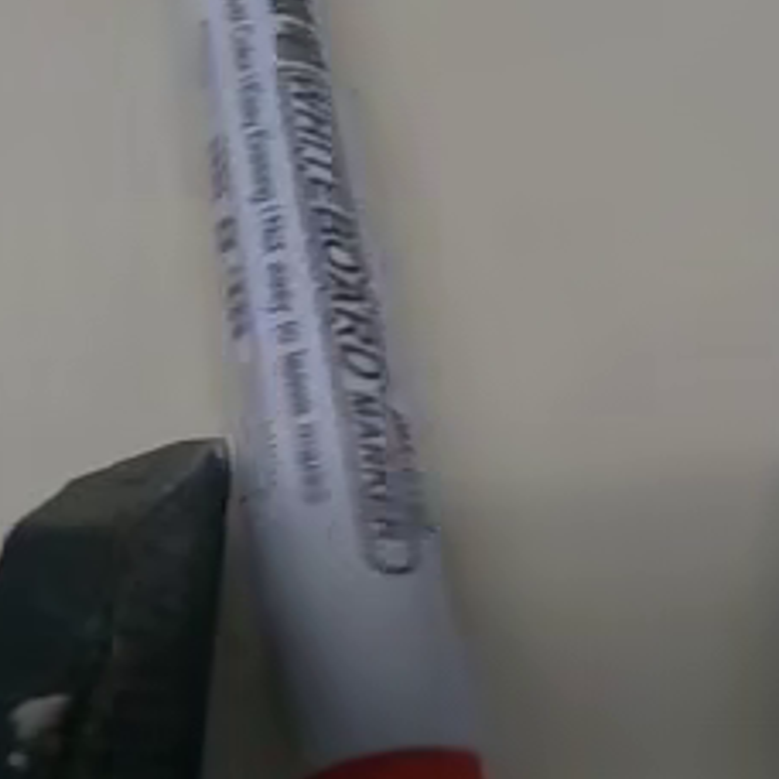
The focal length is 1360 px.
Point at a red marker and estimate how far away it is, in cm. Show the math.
Position in the image: (346, 551)
Edges: (226, 314), (381, 288)
Size in the image = √((381 − 226)² + (314 − 288)²) = 157 px
Actual size ≈ 1.2 cm
Distance = focal length × actual size / size in the image = 1360 × 1.2 / 157 = 10.4 cm
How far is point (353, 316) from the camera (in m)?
0.105
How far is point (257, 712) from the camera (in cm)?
10.1
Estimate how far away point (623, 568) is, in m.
0.107
